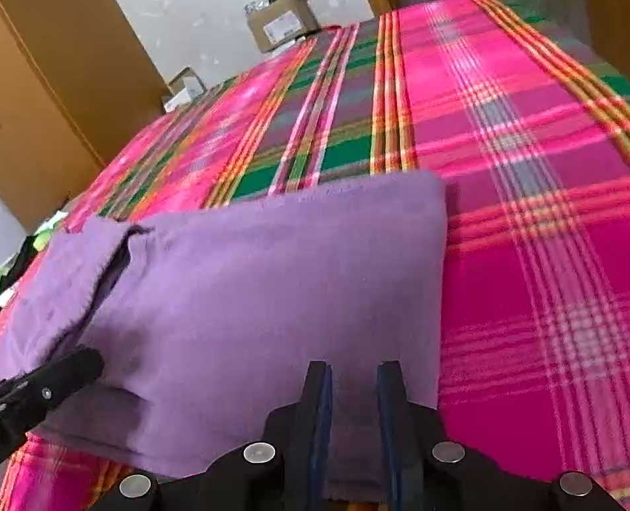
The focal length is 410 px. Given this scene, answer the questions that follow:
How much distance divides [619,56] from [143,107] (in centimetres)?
181.4

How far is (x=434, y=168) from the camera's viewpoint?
9.01 inches

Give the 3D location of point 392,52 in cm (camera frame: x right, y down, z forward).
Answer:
(8.3, -23.1, 41.8)

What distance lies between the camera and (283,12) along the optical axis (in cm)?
123.5

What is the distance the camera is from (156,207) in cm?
39.2

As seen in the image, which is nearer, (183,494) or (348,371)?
(183,494)

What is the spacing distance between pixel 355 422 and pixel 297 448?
5.8 cm

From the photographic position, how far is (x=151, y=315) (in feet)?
0.71

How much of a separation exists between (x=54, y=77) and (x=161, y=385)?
1.45m

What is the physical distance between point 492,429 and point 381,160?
188 millimetres

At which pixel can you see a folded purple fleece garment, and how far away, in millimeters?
(261, 289), 191 millimeters

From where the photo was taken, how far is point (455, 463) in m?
0.07

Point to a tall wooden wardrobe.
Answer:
(15, 43)

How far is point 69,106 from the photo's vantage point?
1.19 meters

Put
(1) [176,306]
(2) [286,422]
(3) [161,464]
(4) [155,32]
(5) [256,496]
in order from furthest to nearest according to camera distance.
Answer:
1. (4) [155,32]
2. (1) [176,306]
3. (3) [161,464]
4. (2) [286,422]
5. (5) [256,496]

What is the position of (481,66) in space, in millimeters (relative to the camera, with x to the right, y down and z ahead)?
(136, -161, 298)

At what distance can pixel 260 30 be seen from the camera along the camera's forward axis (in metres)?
1.29

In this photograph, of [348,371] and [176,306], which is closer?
[348,371]

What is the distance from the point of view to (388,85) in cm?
34.8
